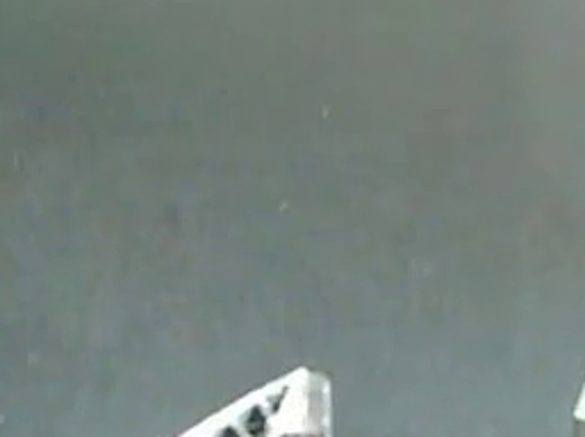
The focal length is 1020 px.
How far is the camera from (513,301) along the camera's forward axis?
0.330 metres

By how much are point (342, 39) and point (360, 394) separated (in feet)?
0.496

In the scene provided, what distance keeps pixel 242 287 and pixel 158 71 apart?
0.293ft

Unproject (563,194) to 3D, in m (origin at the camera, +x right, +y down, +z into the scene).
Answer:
(0.099, -0.009, 0.367)

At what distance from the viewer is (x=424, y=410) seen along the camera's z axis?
296 millimetres

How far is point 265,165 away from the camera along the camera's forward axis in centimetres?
34.1

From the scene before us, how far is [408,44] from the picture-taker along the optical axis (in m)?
0.397

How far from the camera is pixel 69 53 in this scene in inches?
13.75

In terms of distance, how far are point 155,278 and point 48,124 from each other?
64mm

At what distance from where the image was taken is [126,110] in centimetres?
34.0

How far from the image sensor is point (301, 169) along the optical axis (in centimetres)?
34.3

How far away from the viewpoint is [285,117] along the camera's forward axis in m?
0.357

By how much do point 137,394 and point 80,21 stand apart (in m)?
0.143

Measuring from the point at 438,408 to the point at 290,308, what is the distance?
5.3 cm

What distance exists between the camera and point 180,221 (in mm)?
318

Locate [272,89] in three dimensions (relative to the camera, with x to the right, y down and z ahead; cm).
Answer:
(-0.7, -4.5, 36.3)

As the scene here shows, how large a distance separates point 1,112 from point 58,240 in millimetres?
50

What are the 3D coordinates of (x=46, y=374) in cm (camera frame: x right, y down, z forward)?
(-6.4, 4.1, 27.7)
